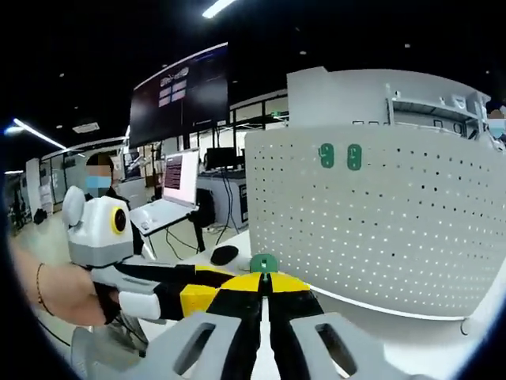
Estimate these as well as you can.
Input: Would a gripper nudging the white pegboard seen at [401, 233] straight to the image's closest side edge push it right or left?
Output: Right
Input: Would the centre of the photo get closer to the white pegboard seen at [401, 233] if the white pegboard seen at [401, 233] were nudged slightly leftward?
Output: Yes
